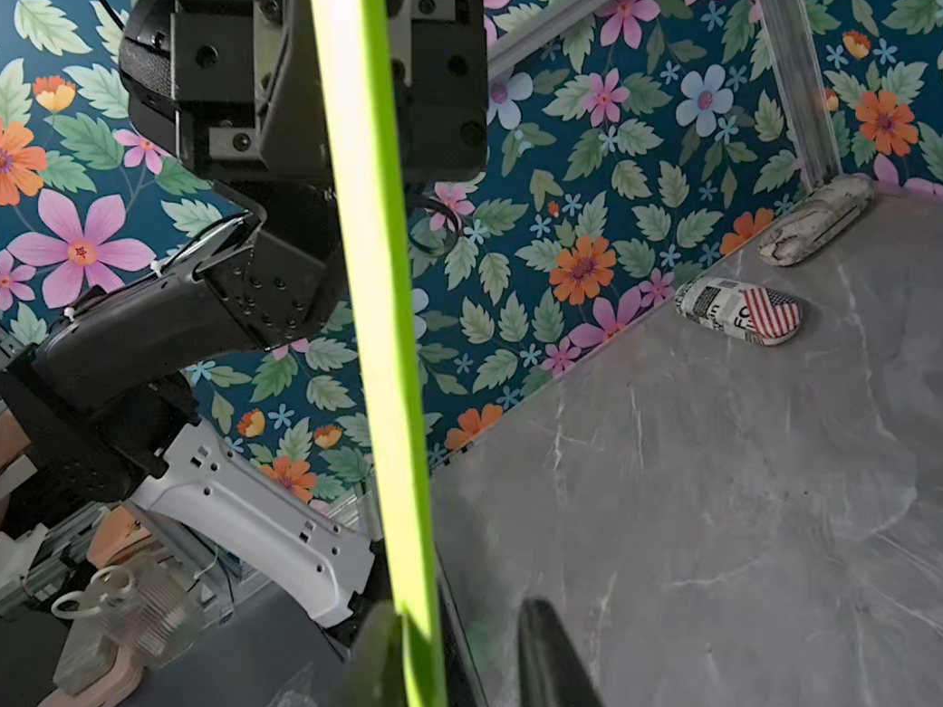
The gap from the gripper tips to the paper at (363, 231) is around 6.3 centimeters.
